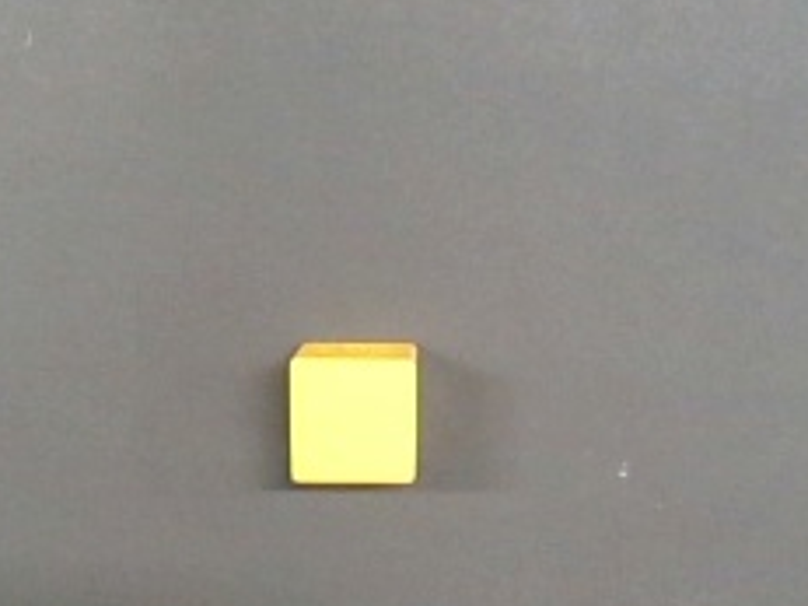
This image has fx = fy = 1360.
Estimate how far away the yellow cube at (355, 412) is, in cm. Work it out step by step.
Real size ≈ 5.6 cm
Edge pixels: (355, 345), (355, 485)
Size in pixels = 485 − 345 = 140 px
Depth = focal length × real size / size in pixels = 1360 × 5.6 / 140 = 54.4 cm
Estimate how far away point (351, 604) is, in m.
0.606
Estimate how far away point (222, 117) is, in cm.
56.0
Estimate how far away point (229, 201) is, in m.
0.568
